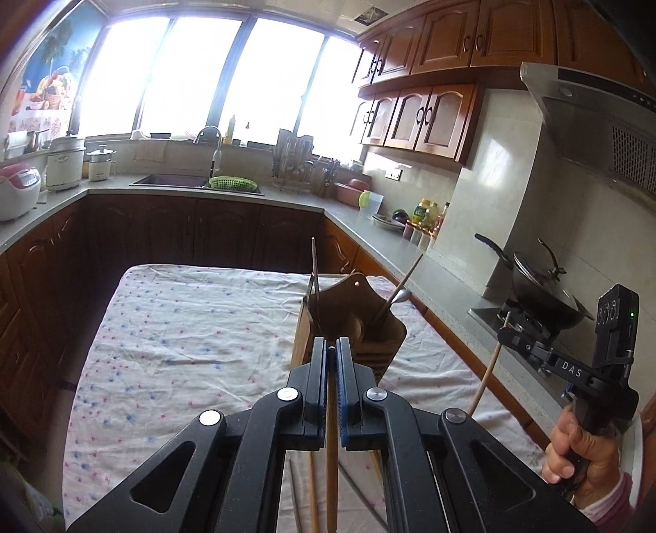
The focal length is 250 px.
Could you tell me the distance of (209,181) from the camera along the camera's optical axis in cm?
138.0

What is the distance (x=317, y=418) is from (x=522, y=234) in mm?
1025

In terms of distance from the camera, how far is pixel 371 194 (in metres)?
1.436

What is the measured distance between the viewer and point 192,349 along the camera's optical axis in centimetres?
36.5

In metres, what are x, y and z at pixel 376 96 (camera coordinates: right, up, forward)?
(0.316, 1.290, 1.413)

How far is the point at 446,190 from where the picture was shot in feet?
4.191

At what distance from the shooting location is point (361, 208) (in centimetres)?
149.4

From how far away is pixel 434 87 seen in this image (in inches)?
37.28

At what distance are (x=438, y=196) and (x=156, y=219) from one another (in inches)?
61.84

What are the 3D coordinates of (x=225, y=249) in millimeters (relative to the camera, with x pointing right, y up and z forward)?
(-589, 169, 1312)

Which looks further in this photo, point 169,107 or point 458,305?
point 169,107

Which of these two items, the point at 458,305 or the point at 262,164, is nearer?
the point at 458,305

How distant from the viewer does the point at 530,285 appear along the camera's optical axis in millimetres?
554

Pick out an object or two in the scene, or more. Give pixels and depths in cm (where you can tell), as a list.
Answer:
- wok [537,287]: 52.6 cm
- green basket [231,183]: 124.8 cm
- white dotted cloth [184,328]: 40.0 cm
- wooden chopstick [331,451]
- wooden utensil holder [347,293]: 36.4 cm

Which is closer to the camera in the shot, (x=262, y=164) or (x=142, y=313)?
(x=142, y=313)

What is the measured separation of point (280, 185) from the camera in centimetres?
160.5

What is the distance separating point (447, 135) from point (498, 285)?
69.7 cm

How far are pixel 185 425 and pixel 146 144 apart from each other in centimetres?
182.6
